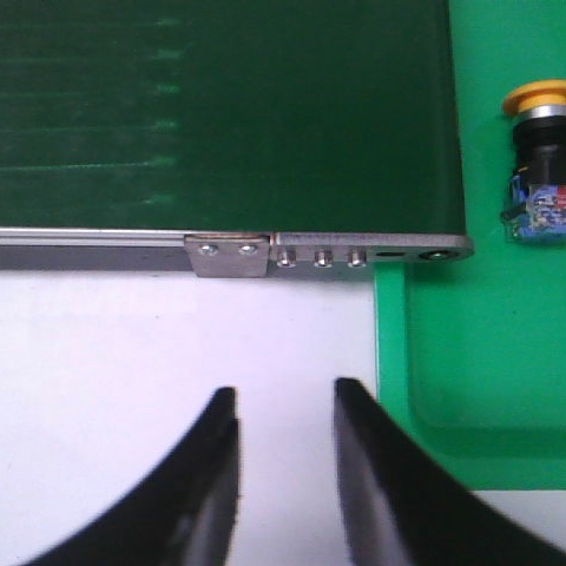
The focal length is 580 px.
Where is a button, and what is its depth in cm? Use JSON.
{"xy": [546, 165], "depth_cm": 28.1}
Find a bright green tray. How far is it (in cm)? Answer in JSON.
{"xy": [522, 342], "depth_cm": 29.0}
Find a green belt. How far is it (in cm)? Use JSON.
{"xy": [182, 112], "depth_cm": 23.1}
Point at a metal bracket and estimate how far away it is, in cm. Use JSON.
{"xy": [322, 252], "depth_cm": 23.1}
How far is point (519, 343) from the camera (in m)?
0.290
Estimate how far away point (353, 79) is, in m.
0.240
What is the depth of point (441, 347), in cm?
28.7
